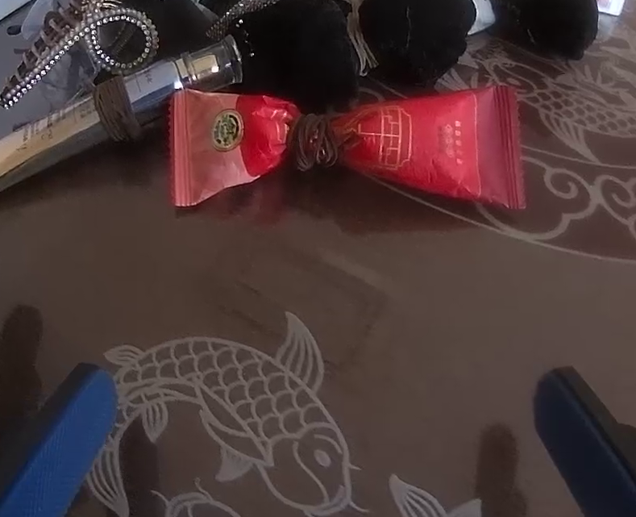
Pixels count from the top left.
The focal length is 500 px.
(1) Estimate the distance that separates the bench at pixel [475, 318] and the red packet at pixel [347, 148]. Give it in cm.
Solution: The distance is about 6.9 cm.
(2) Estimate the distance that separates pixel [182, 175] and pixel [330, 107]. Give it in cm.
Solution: The distance is about 7.0 cm.
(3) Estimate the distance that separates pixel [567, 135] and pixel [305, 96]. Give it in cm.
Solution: The distance is about 12.0 cm.
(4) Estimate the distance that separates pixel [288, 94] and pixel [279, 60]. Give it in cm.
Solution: The distance is about 1.5 cm.
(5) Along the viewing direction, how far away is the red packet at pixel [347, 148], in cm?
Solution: 16.2 cm, roughly.
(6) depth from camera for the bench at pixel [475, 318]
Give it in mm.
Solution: That's 148 mm.
